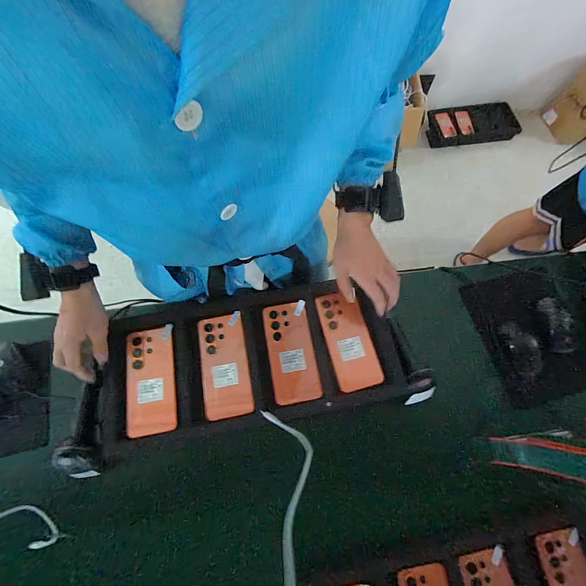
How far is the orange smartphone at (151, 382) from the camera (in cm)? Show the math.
Edges: (151, 329), (151, 435)
Physical span across the view ≈ 17.7 cm
Span in the image = 435 - 329 = 106 px
Focal length ≈ 290 px
Depth = focal length · physical span / span in the image = 290 · 17.7 / 106 = 48.4 cm
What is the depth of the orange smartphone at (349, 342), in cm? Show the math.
Edges: (334, 292), (363, 389)
Physical span across the view ≈ 17.5 cm
Span in the image = √((363 - 334)² + (389 - 292)²) = 101 px
Depth = focal length · physical span / span in the image = 290 · 17.5 / 101 = 50.2 cm
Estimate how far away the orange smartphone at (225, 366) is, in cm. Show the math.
Edges: (216, 317), (230, 418)
Physical span across the view ≈ 17.3 cm
Span in the image = √((230 - 216)² + (418 - 317)²) = 102 px
Depth = focal length · physical span / span in the image = 290 · 17.3 / 102 = 49.2 cm
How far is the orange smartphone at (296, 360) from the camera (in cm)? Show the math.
Edges: (282, 304), (300, 403)
Physical span across the view ≈ 17.4 cm
Span in the image = √((300 - 282)² + (403 - 304)²) = 101 px
Depth = focal length · physical span / span in the image = 290 · 17.4 / 101 = 50.0 cm
